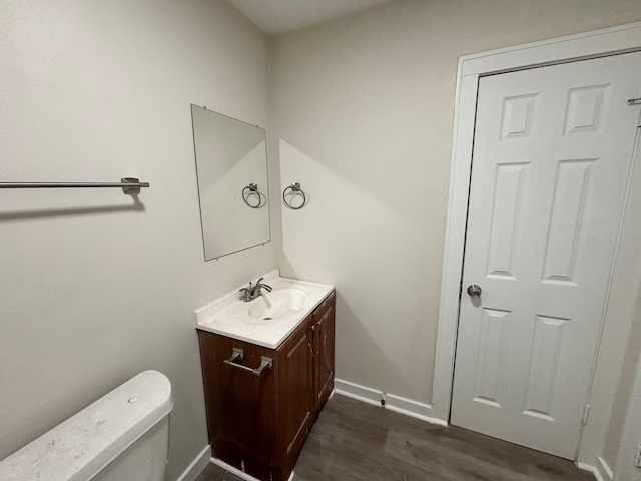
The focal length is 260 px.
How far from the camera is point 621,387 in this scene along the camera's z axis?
4.16ft

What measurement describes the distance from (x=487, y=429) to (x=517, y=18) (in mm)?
2283

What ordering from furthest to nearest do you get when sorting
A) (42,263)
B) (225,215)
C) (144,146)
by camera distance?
(225,215) → (144,146) → (42,263)

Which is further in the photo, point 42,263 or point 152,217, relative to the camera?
point 152,217

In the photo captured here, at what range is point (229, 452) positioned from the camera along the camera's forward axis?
1.42 meters

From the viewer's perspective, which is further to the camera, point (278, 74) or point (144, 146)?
point (278, 74)

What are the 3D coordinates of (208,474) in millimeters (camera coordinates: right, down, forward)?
(-615, 1287, 1419)

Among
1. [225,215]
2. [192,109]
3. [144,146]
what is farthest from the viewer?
[225,215]

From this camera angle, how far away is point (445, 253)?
5.01ft

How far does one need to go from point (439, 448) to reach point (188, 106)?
2.34m

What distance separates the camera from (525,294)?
1.42m

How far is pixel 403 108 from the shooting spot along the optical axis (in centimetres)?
150

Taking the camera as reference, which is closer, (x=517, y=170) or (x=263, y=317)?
(x=517, y=170)

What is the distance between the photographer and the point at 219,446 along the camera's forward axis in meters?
1.45

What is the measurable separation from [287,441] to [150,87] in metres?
1.78

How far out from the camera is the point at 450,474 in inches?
54.9

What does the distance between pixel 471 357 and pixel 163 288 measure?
177 cm

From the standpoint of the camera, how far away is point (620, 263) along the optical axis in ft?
4.04

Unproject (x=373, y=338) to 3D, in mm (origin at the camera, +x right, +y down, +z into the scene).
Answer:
(372, 691, 1825)

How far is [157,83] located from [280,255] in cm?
128

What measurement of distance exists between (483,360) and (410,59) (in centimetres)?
181

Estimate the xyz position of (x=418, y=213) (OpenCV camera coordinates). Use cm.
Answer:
(59, -16, 157)

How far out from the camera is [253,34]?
163 cm
